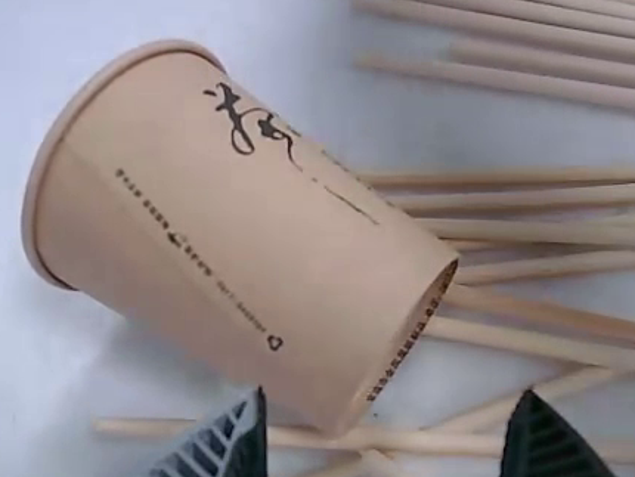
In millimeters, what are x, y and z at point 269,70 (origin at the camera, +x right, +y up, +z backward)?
(-15, 54, -217)

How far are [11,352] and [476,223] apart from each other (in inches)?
5.45

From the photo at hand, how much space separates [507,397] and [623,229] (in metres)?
0.052

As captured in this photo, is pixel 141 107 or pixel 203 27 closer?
pixel 141 107

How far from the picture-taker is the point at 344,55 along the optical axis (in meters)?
0.214

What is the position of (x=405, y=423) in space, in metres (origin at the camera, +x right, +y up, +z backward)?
(0.022, -0.046, -0.167)

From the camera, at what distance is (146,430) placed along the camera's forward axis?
174 millimetres

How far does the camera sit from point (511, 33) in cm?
20.2

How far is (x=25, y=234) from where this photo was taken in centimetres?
14.0

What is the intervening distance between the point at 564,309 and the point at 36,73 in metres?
0.190

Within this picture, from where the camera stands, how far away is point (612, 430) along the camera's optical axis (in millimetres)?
158

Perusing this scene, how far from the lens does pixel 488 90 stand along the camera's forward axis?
199 mm

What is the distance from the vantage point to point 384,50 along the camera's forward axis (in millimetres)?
213

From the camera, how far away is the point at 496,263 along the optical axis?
17.9 centimetres

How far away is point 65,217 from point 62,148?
0.014 m

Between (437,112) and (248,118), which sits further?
(437,112)

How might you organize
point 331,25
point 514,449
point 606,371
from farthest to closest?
point 331,25 > point 606,371 > point 514,449
